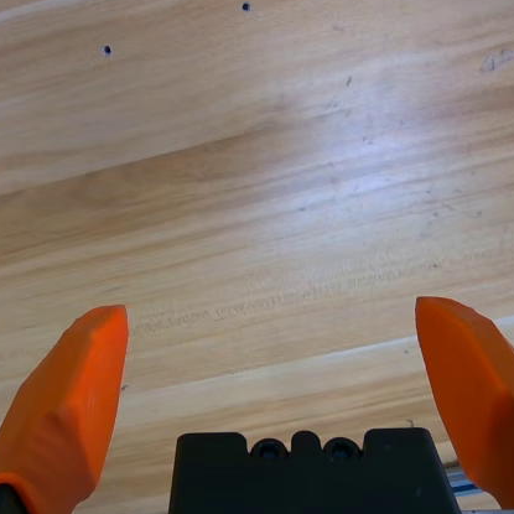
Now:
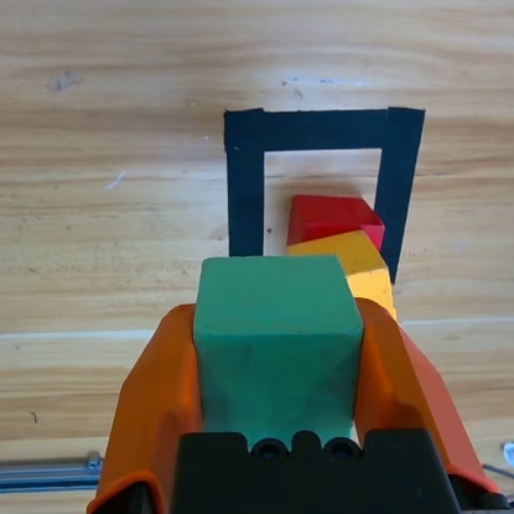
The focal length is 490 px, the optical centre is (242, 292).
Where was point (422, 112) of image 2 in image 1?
out of view
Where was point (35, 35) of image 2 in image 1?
[476, 19]
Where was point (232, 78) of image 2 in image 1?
out of view
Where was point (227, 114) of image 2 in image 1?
out of view
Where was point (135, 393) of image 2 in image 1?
on the gripper
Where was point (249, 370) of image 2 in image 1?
out of view
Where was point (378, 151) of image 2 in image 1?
out of view
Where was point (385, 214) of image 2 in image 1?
out of view
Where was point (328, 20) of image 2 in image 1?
out of view
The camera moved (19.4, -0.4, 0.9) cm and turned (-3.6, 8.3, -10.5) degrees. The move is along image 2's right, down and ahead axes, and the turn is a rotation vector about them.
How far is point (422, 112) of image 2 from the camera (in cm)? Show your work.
In image 1: out of view, so can't triangulate
Depth by eye ≈ 24.8 cm
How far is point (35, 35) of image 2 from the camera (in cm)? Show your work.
In image 1: (476, 19)
Lens distortion: small
Without the rotation = (476, 19) rotated by (3.6, -8.3, 10.5) degrees = (446, 37)
Disparity in x = 446 − 35 = 411 px
Pixels from centre = 446 − 242 = 204 px
Depth = (focal length × move right − pixels from centre × move ahead) ÷ disparity = (490 × 19.4 − 204 × 0.9) ÷ 411 = (9506 − 183.6) ÷ 411 = 9322.4 ÷ 411 = 22.7 cm
